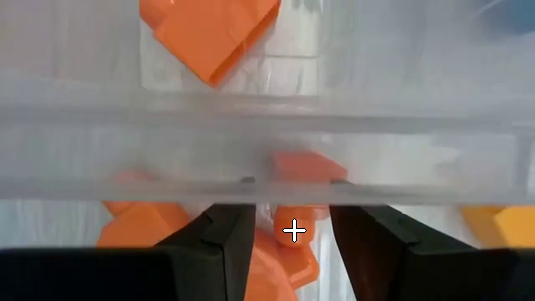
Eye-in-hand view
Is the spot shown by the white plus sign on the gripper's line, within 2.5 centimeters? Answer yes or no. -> No.
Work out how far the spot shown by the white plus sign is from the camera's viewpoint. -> 16.2 centimeters.
